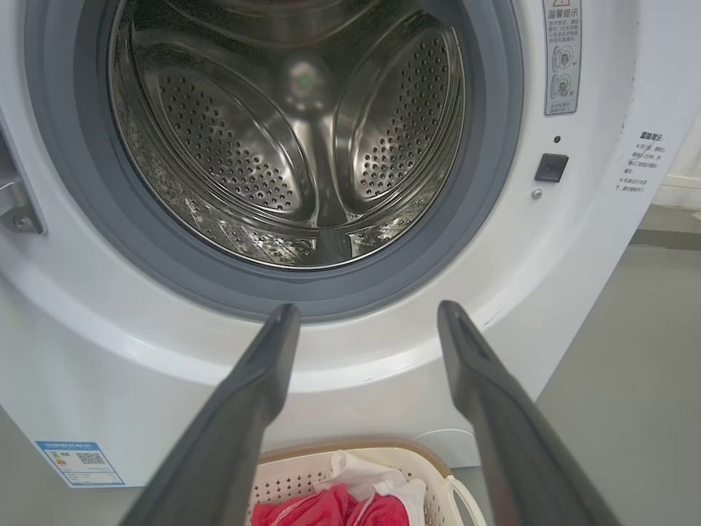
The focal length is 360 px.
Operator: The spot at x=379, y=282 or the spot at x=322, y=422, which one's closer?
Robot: It looks like the spot at x=379, y=282 is nearer.
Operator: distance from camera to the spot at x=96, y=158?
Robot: It's about 10.4 inches away.
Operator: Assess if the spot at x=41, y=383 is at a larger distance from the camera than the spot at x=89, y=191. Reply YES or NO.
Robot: YES.
